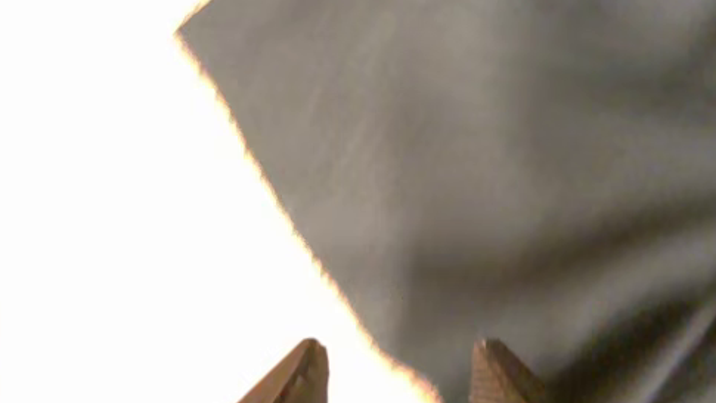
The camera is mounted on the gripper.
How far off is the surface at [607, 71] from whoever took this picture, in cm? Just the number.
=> 13.7
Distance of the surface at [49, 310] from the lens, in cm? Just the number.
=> 20.2
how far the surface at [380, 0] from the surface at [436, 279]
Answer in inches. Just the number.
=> 3.6
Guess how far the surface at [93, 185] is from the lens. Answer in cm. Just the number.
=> 18.5
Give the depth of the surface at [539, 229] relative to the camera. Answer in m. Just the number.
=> 0.148
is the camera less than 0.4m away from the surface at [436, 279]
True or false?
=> true
